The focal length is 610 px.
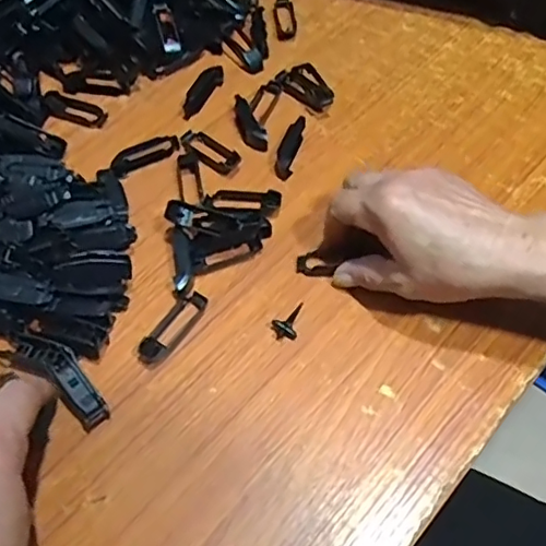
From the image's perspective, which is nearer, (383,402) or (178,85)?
(383,402)

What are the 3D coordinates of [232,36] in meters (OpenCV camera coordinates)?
(-0.036, -0.210, 0.547)

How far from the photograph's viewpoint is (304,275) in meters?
0.424

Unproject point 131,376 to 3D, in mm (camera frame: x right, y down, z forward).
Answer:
(-90, 66, 391)

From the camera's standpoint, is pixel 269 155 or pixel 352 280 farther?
pixel 269 155

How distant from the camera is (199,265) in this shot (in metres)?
0.425

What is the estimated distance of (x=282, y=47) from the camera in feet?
1.798

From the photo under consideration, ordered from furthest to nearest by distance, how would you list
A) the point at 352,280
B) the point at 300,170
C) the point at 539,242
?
the point at 300,170, the point at 352,280, the point at 539,242

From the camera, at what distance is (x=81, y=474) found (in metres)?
0.360

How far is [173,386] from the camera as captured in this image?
0.386 metres

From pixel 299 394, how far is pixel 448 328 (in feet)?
0.352

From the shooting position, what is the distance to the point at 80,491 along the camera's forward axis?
0.355 metres

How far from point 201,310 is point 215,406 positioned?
67mm

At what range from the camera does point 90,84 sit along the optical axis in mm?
527

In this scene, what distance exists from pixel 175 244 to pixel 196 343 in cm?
7.8

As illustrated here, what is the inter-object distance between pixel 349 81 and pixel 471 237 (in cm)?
23.9

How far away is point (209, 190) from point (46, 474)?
22.7 cm

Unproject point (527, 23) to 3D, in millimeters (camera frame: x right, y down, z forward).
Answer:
(226, -221, 542)

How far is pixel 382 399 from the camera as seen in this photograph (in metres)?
0.376

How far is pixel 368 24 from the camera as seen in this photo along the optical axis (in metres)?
0.564

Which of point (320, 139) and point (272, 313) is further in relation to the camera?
point (320, 139)

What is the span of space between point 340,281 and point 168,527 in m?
0.185

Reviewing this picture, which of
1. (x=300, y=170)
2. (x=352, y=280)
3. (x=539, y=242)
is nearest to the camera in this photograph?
(x=539, y=242)
